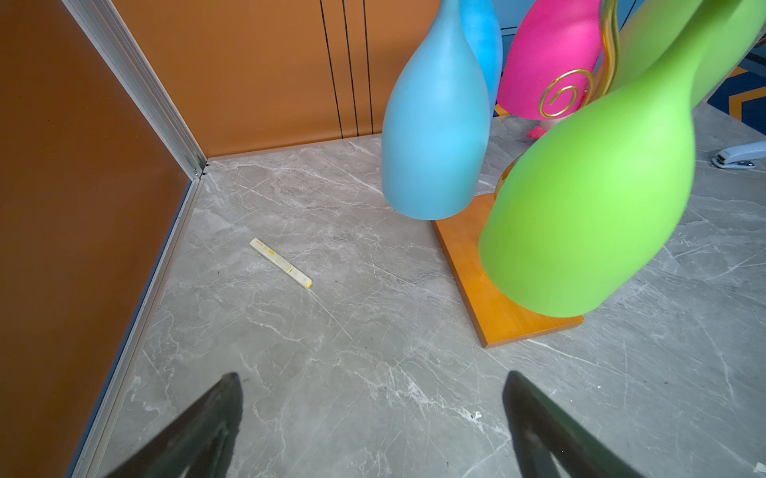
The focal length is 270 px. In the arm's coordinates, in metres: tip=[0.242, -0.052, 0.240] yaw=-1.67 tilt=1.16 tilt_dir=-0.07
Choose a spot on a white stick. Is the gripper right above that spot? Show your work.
White stick: at (280, 263)
Spot straight below the gripper: (384, 444)
Gap right in the image ≈ -0.149 m
Gap up in the image ≈ 0.208 m
Image right, in the arm's axes = (cos(yaw), sin(yaw)) = (cos(-1.67), sin(-1.67)) = (-0.099, -0.995)
Image up, in the arm's axes = (-sin(yaw), cos(yaw)) = (0.995, -0.099)
Move = gap right · image right + gap up · image up = -0.149 · (-0.099, -0.995) + 0.208 · (0.995, -0.099) = (0.222, 0.128) m
New position = tip + move = (0.242, -0.052) + (0.222, 0.128) = (0.464, 0.076) m
Length of the move = √(0.222² + 0.128²) = 0.256 m
Lined up (within 0.02 m)? 0.256 ≥ 0.02, so no
